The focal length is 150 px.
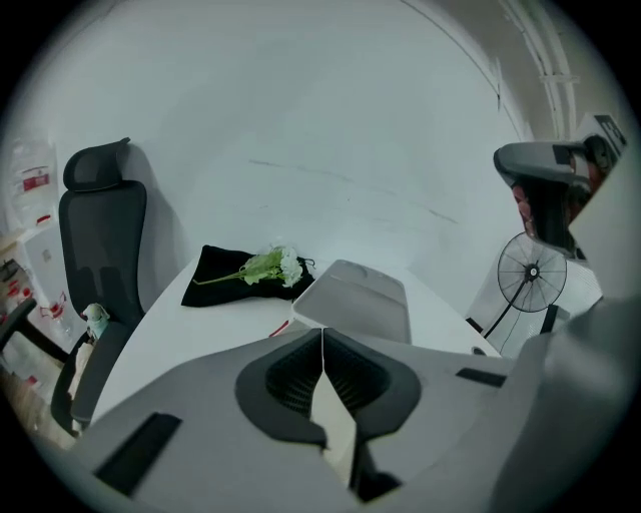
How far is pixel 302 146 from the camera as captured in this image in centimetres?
38.8

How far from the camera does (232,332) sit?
0.24m

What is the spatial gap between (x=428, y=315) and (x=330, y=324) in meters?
0.40

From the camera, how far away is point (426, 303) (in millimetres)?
474

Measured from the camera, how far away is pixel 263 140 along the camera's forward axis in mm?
356

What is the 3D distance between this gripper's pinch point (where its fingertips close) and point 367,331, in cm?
13.4

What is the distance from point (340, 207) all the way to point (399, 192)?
25.0 cm

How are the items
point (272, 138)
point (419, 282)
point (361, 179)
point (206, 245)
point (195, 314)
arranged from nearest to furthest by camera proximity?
point (195, 314), point (272, 138), point (206, 245), point (361, 179), point (419, 282)

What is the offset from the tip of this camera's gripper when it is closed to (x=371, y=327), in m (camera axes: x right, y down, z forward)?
(0.071, 0.060, 0.110)

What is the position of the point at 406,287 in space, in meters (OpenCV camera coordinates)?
(0.344, 0.126, 0.559)

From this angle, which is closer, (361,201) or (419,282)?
(361,201)

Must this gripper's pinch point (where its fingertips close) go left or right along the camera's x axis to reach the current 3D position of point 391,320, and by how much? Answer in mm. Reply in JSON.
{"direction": "right", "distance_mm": 116}

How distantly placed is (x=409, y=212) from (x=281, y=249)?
53.2 cm

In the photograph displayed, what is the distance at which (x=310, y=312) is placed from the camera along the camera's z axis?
230 millimetres

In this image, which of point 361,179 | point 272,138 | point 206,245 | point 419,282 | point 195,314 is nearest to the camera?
point 195,314

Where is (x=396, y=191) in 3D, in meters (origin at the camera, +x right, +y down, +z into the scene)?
(0.286, -0.245, 0.516)

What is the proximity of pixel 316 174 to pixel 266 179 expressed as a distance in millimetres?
153

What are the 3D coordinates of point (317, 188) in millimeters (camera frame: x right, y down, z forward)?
(-10, -213, 453)

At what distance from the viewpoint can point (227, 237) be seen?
1.476 feet

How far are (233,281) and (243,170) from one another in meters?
0.32

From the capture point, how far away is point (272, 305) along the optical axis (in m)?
0.33

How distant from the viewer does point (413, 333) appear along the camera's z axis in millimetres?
335

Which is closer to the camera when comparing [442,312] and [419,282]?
[442,312]

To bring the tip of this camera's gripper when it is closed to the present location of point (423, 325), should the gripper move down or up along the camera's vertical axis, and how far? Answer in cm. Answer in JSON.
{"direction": "down", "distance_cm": 14.8}

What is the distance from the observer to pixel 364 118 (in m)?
0.38

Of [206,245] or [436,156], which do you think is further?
[436,156]

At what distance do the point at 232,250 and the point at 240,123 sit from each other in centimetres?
38.5
